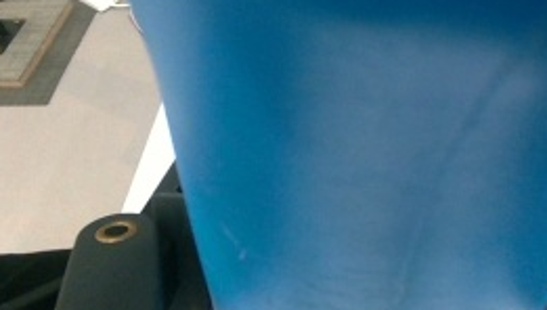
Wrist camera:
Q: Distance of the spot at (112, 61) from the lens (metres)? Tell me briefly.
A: Depth: 1.55 meters.
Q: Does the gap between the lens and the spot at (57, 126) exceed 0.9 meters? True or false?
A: true
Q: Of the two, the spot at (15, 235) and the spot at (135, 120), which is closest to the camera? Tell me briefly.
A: The spot at (15, 235) is in front.
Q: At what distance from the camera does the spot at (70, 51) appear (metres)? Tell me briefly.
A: 1.61 meters from the camera.
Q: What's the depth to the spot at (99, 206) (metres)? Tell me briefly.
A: It's roughly 1.19 meters from the lens.
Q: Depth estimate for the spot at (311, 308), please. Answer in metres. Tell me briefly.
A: About 0.07 meters.
